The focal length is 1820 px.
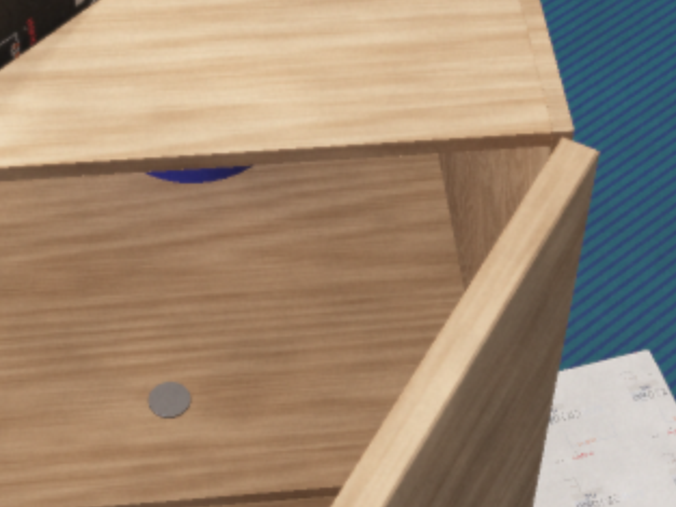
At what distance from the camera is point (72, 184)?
89.6 cm

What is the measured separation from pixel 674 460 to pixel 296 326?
31.2 centimetres

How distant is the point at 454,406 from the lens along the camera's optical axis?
566mm

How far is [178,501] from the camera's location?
784 mm

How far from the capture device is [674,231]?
46.40 inches

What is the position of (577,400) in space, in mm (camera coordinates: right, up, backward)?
(142, -87, -1080)

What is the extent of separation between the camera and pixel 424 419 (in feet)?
1.806

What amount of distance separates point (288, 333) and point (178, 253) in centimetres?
7.1

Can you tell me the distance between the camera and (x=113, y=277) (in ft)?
2.821

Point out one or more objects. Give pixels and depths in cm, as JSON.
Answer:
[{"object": "coin", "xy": [169, 400], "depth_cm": 81.4}]

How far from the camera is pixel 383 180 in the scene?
902mm

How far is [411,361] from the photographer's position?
0.832 m

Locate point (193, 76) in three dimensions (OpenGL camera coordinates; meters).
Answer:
(-0.051, 0.063, -0.641)
